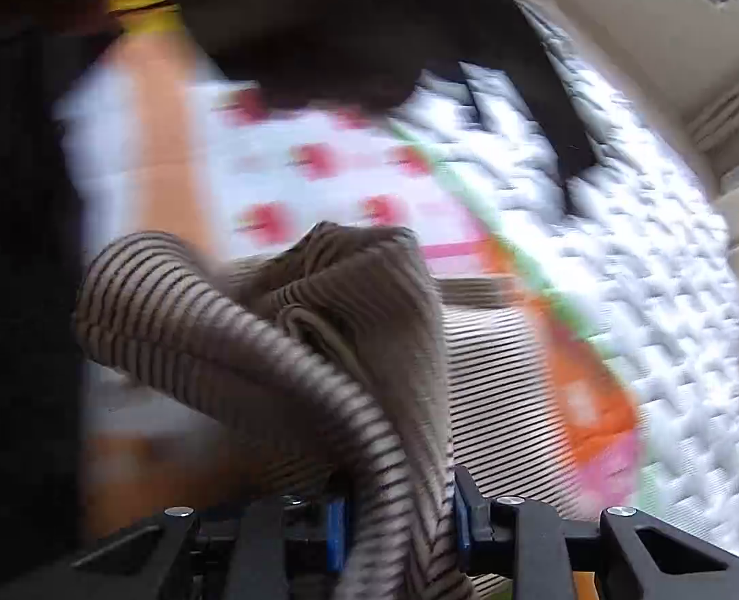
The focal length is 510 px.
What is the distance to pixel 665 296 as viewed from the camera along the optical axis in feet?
1.755

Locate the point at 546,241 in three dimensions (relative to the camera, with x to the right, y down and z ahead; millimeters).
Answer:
(160, -55, 446)

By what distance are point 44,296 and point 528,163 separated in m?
0.439

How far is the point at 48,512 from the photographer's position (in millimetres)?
180

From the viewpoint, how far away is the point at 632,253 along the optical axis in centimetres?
53.0

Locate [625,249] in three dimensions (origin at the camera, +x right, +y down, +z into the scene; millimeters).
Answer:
(287, -63, 525)

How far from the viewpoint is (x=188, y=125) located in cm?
29.1

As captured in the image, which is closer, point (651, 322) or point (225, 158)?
point (225, 158)

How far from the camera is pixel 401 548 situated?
9.7cm

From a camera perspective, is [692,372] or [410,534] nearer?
[410,534]

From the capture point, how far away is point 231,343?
0.104 meters

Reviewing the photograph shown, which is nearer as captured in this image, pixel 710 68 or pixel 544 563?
pixel 544 563

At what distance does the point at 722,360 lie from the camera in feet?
1.878

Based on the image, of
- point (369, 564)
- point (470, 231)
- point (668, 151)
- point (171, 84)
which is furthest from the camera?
point (668, 151)

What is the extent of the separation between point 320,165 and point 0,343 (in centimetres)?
23.0

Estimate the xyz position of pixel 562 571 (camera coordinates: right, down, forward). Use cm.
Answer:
(2.8, 4.0, 6.4)

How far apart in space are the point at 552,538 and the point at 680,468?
0.468 metres

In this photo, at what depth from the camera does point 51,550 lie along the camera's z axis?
0.173 metres

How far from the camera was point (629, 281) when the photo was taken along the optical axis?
0.501 meters

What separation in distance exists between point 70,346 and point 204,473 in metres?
0.091

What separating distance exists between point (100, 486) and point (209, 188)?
17.6 centimetres

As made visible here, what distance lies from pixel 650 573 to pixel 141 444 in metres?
0.220

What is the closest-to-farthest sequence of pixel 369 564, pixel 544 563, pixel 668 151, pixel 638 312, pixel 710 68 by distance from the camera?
pixel 544 563 < pixel 369 564 < pixel 638 312 < pixel 668 151 < pixel 710 68
